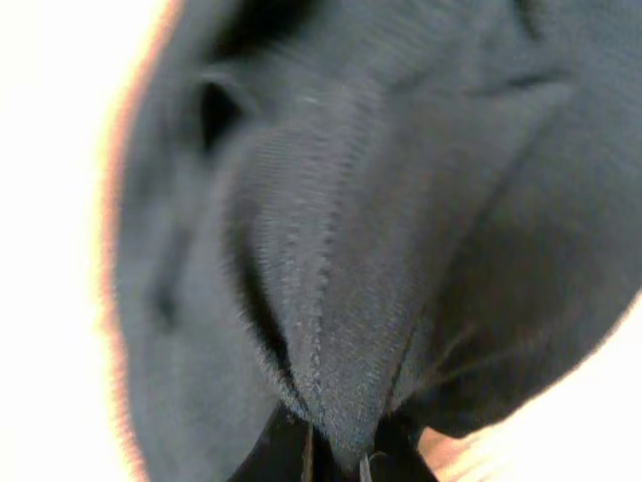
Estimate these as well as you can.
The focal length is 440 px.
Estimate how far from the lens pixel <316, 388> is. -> 89 millimetres
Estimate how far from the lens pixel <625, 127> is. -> 149 millimetres
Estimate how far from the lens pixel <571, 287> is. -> 157 millimetres
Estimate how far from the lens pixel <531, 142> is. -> 160 millimetres
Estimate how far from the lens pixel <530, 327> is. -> 161 millimetres
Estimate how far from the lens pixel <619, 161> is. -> 151 millimetres
